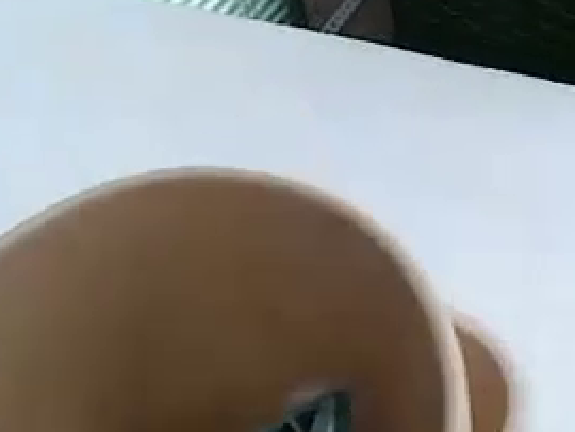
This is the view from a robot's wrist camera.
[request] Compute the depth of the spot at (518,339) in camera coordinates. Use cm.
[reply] About 33.4 cm from the camera.
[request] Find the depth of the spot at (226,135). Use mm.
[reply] Close to 429 mm.
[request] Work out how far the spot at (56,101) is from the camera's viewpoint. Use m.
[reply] It's 0.459 m away.
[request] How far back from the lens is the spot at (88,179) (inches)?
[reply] That's 16.6 in.
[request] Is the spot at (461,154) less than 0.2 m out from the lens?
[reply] no
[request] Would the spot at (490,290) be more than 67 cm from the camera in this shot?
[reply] no
